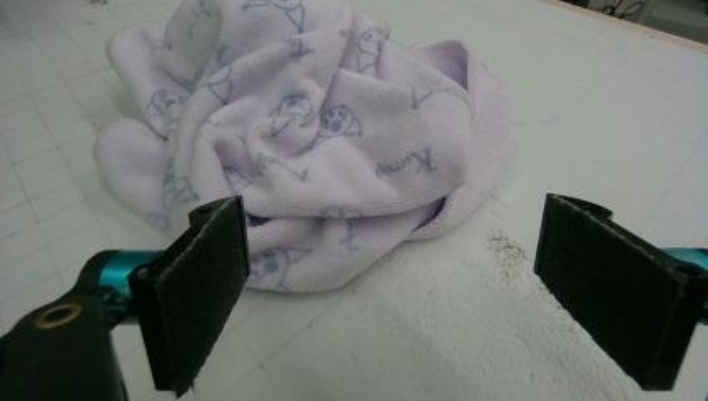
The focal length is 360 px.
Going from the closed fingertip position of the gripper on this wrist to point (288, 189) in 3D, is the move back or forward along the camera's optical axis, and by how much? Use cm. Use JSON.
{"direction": "forward", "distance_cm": 3.1}

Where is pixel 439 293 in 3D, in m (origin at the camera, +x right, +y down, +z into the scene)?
(0.037, 0.040, 0.157)

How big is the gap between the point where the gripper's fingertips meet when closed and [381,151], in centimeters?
5.0

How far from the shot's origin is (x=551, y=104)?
0.250 m

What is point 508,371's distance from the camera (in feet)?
0.442

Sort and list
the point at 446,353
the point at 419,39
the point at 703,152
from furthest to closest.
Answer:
the point at 419,39, the point at 703,152, the point at 446,353

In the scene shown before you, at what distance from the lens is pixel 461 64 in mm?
203

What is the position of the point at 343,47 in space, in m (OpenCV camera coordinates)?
(-0.005, -0.070, 0.166)

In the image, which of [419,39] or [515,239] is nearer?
[515,239]

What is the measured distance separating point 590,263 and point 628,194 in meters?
0.151

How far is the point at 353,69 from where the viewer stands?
175 millimetres

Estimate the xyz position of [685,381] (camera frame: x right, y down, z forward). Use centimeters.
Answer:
(12.3, 6.7, 13.4)

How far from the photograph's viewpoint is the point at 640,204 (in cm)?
19.0

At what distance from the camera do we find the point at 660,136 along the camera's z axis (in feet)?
0.744

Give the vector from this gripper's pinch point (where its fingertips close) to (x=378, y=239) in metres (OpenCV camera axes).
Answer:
(0.002, 0.010, 0.042)

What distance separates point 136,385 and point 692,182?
11.29 inches

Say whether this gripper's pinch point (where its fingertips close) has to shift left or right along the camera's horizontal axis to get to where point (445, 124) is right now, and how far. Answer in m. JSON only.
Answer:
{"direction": "right", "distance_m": 0.028}

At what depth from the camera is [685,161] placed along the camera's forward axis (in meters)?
0.211

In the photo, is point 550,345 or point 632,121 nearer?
point 550,345

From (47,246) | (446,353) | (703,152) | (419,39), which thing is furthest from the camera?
(419,39)

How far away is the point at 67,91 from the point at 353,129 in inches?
9.32

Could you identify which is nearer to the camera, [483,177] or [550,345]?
[550,345]

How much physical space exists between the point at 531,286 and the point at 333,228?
91 mm

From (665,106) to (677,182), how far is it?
8.2cm

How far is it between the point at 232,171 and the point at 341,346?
0.282 feet

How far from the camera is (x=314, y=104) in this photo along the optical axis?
0.161 meters

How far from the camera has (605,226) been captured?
0.251 ft
